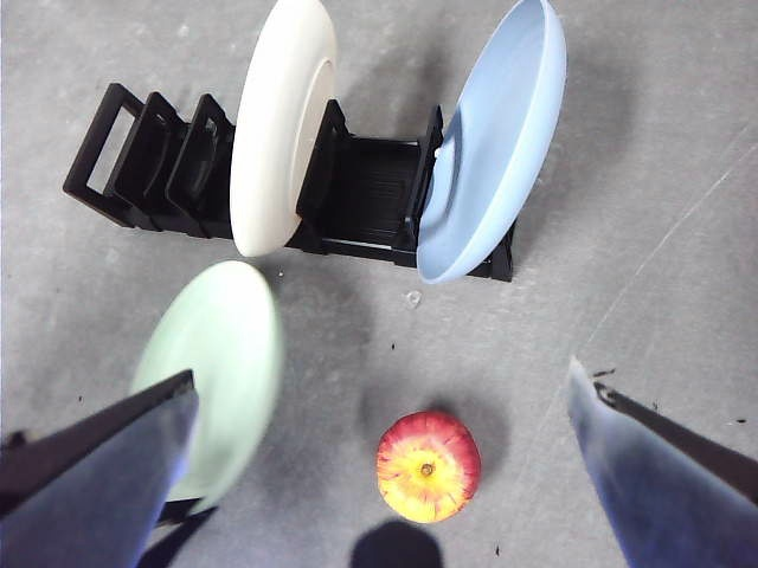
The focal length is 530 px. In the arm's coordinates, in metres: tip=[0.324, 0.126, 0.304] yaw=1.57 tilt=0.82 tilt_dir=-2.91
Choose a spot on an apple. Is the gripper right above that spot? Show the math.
Apple: pixel (428, 454)
Where the gripper would land: (471, 468)
Offset right in the image ~ -0.027 m
Offset up in the image ~ 0.007 m
Image right, in the arm's axes = (cos(yaw), sin(yaw)) = (cos(1.57), sin(1.57)) = (0.001, 1.000)
Image up, in the arm's axes = (-sin(yaw), cos(yaw)) = (-1.000, 0.001)
Move = offset right * image right + offset up * image up = -0.027 * (0.001, 1.000) + 0.007 * (-1.000, 0.001) = (-0.007, -0.027) m
Goal = tip + move = (0.324, 0.126) + (-0.007, -0.027) = (0.317, 0.099) m
Length of the move = sqrt((-0.007)**2 + (-0.027)**2) = 0.028 m
Lined up (within 0.02 m)? 0.028 >= 0.02, so no
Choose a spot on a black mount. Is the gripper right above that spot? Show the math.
Black mount: pixel (361, 200)
Where the gripper would land: (471, 468)
Offset right in the image ~ -0.089 m
Offset up in the image ~ 0.233 m
Image right, in the arm's axes = (cos(yaw), sin(yaw)) = (cos(1.57), sin(1.57)) = (0.001, 1.000)
Image up, in the arm's axes = (-sin(yaw), cos(yaw)) = (-1.000, 0.001)
Move = offset right * image right + offset up * image up = -0.089 * (0.001, 1.000) + 0.233 * (-1.000, 0.001) = (-0.233, -0.089) m
Goal = tip + move = (0.324, 0.126) + (-0.233, -0.089) = (0.091, 0.037) m
Length of the move = sqrt((-0.233)**2 + (-0.089)**2) = 0.249 m
Lined up (within 0.02 m)? 0.249 >= 0.02, so no
